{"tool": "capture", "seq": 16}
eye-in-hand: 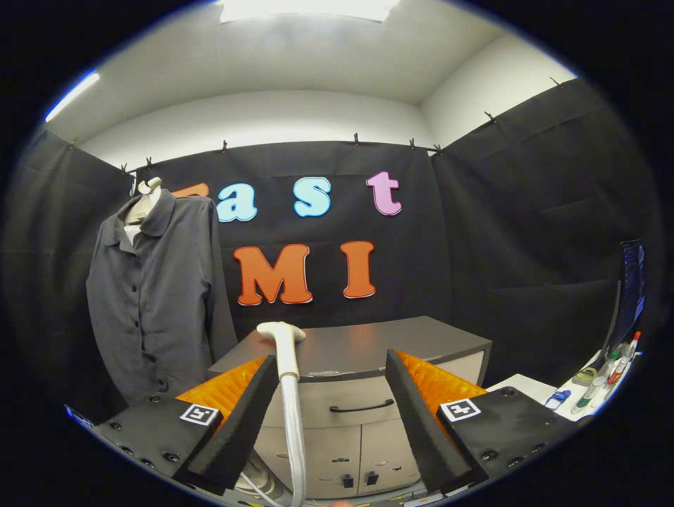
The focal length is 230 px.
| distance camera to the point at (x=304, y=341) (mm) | 526 |
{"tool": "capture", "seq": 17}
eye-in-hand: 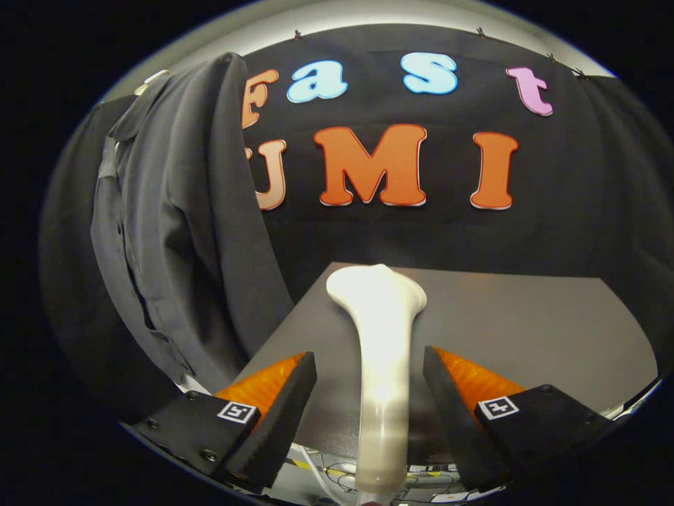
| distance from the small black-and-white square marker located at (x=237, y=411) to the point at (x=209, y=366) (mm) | 218 |
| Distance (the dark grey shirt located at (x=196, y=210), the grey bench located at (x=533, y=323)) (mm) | 384 |
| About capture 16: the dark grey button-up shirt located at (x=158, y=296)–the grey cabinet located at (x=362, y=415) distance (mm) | 536 |
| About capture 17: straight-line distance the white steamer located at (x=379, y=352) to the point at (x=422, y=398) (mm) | 68 |
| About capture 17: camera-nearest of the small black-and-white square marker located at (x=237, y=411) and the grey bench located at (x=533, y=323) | small black-and-white square marker |
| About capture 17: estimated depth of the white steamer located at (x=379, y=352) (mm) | 171 |
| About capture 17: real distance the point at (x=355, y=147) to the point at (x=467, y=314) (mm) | 670 |
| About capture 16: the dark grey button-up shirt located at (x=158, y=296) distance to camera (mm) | 405 |
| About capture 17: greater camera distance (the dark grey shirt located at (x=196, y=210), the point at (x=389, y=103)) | point at (x=389, y=103) |
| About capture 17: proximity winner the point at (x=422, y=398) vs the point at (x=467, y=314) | point at (x=422, y=398) |
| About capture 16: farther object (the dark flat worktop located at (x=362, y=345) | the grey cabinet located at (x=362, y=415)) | dark flat worktop |
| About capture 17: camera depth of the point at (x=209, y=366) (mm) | 222 |
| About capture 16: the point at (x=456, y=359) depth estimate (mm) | 352 |
